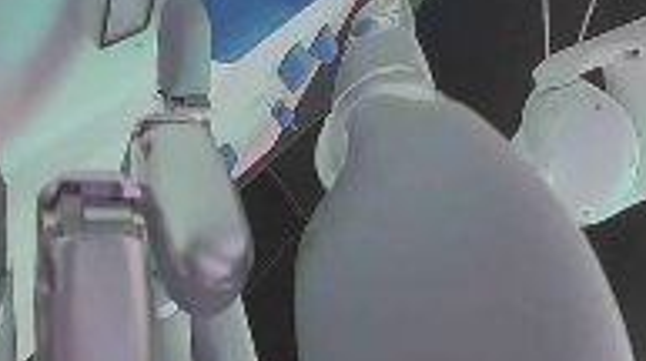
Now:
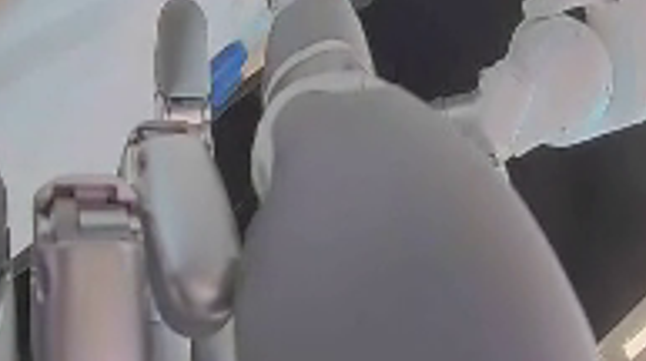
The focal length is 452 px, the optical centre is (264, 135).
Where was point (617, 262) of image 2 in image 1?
out of view
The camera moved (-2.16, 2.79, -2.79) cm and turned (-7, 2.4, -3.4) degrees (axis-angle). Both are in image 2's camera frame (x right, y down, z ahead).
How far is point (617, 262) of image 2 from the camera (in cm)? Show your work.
Match in image 1: out of view, so can't triangulate
Estimated depth ≈ 96.2 cm
